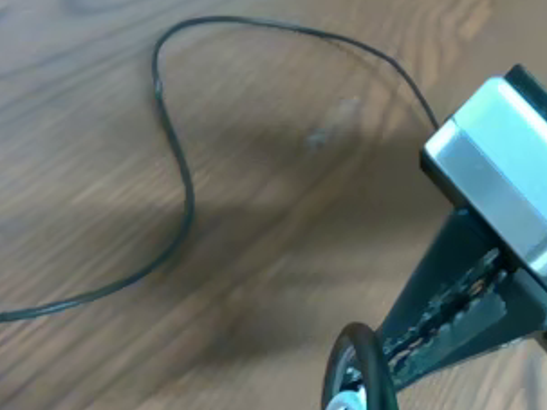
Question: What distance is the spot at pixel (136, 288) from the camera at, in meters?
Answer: 0.361 m

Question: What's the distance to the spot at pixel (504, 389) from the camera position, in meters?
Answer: 0.361 m

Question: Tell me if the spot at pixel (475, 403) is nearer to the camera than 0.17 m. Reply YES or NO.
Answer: NO

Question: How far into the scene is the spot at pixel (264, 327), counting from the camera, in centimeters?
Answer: 35.9 cm

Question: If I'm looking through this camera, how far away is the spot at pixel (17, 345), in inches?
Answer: 12.9 in

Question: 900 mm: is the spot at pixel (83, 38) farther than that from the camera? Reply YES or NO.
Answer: NO

